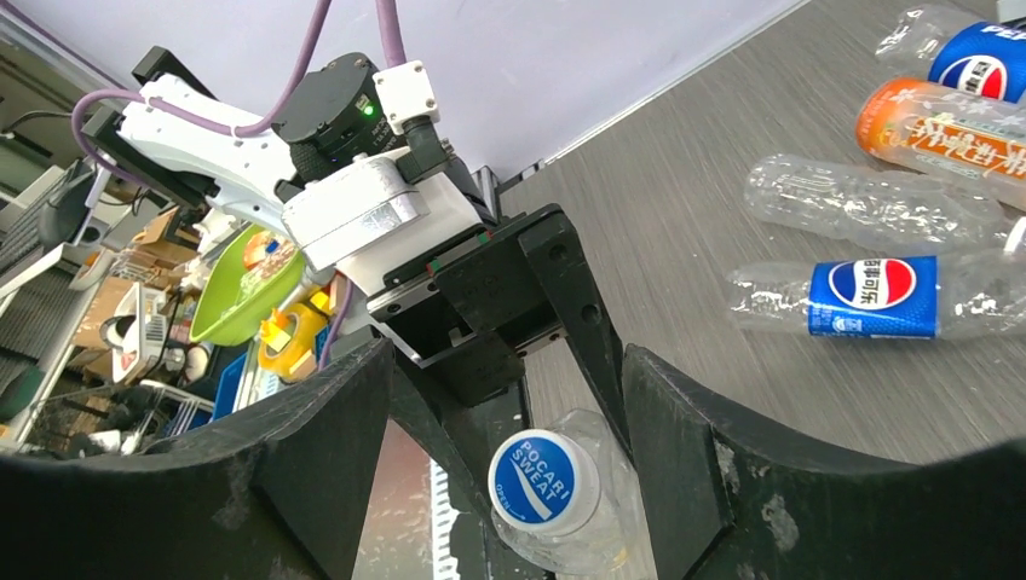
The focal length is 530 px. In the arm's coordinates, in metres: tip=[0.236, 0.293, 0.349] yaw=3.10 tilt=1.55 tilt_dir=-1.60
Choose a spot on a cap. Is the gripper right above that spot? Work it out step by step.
Cap: pixel (543, 471)
Going straight down, the gripper lands at: (761, 556)
Gap right in the image ≈ -0.003 m
Gap up in the image ≈ -0.026 m, ignoring height (the point only appears above the landing spot because of the viewpoint)
Image right, in the arm's axes = (cos(yaw), sin(yaw)) = (cos(3.10), sin(3.10)) = (-0.999, 0.042)
Image up, in the arm's axes = (-sin(yaw), cos(yaw)) = (-0.042, -0.999)
Move = gap right × image right + gap up × image up = -0.003 × (-0.999, 0.042) + (-0.026) × (-0.042, -0.999) = (0.004, 0.026) m
Goal = tip + move = (0.236, 0.293) + (0.004, 0.026) = (0.240, 0.319) m
Distance to move = √(0.004² + 0.026²) = 0.026 m
Lined up (within 0.02 m)? 0.026 ≥ 0.02, so no
